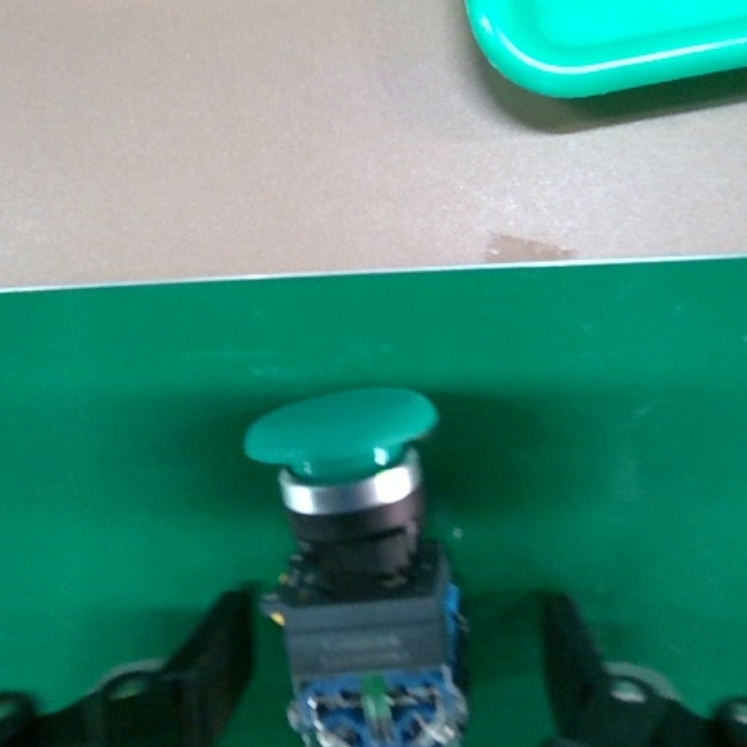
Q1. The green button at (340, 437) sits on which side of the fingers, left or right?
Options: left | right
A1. left

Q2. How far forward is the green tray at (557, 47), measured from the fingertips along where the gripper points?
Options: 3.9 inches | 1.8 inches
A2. 1.8 inches

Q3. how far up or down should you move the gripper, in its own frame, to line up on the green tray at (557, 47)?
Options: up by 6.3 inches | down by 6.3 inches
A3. up by 6.3 inches

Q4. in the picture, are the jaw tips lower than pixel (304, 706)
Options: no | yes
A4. no

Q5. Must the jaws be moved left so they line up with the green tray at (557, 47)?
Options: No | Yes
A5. No

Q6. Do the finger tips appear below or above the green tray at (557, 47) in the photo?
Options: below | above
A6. below

